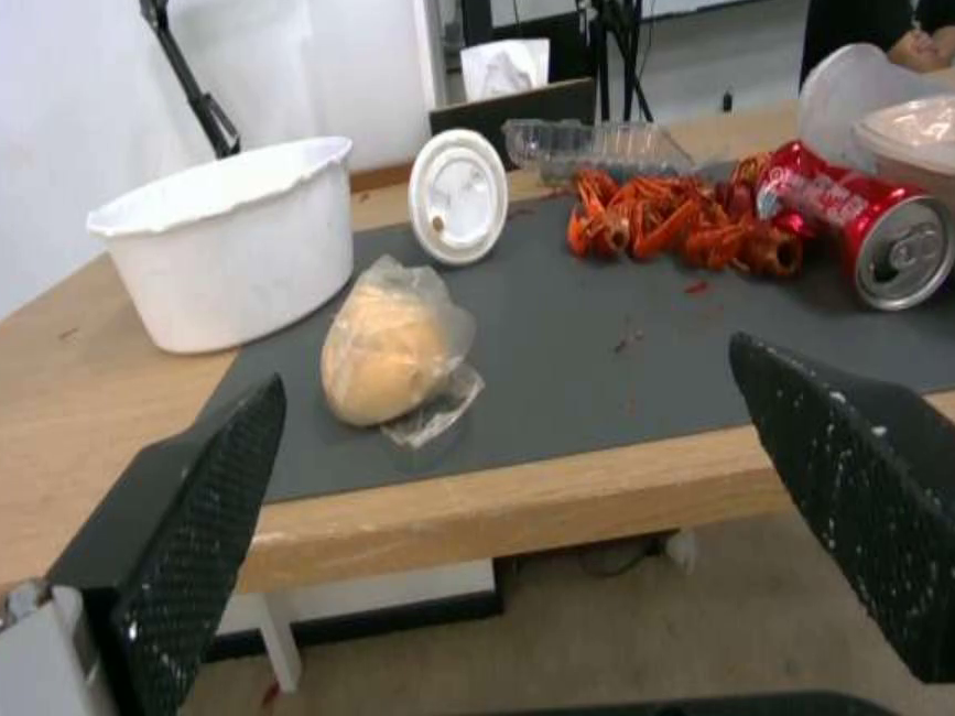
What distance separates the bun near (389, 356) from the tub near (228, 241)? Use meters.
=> Around 0.175 metres.
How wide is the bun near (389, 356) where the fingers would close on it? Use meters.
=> That'd be about 0.066 metres.
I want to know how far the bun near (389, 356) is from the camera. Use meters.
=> Its depth is about 0.299 metres.
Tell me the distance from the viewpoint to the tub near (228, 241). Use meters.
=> Close to 0.397 metres.
